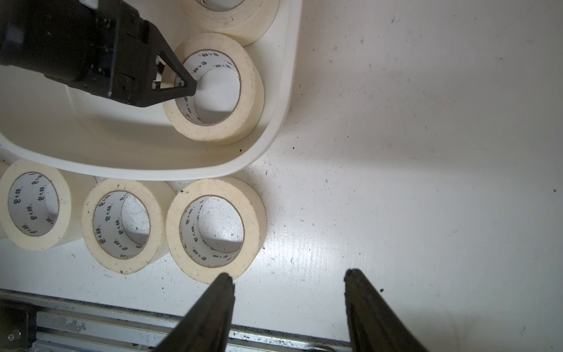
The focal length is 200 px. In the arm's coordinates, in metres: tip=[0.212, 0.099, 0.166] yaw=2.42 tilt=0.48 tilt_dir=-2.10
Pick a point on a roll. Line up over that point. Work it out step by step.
Roll: pixel (200, 260)
Where the gripper would land: (297, 216)
Gap right in the image ~ -0.117 m
Gap up in the image ~ -0.047 m
Image right, in the arm's axes = (cos(yaw), sin(yaw)) = (cos(2.42), sin(2.42)) = (-0.751, 0.661)
Image up, in the arm's axes = (-sin(yaw), cos(yaw)) = (-0.661, -0.751)
Move = gap right * image right + gap up * image up = -0.117 * (-0.751, 0.661) + (-0.047) * (-0.661, -0.751) = (0.119, -0.042) m
Target = tip + move = (0.212, 0.099) + (0.119, -0.042) = (0.331, 0.057) m
Distance to move = sqrt(0.119**2 + (-0.042)**2) = 0.126 m
Lined up already (within 0.02 m)? 0.126 >= 0.02, so no
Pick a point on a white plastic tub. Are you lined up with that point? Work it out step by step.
White plastic tub: pixel (79, 132)
Where the gripper would land: (297, 216)
Gap right in the image ~ -0.302 m
Gap up in the image ~ 0.104 m
Image right, in the arm's axes = (cos(yaw), sin(yaw)) = (cos(2.42), sin(2.42)) = (-0.751, 0.661)
Image up, in the arm's axes = (-sin(yaw), cos(yaw)) = (-0.661, -0.751)
Move = gap right * image right + gap up * image up = -0.302 * (-0.751, 0.661) + 0.104 * (-0.661, -0.751) = (0.158, -0.278) m
Target = tip + move = (0.212, 0.099) + (0.158, -0.278) = (0.370, -0.179) m
Distance to move = sqrt(0.158**2 + (-0.278)**2) = 0.320 m
Lined up (within 0.02 m)? 0.320 >= 0.02, so no
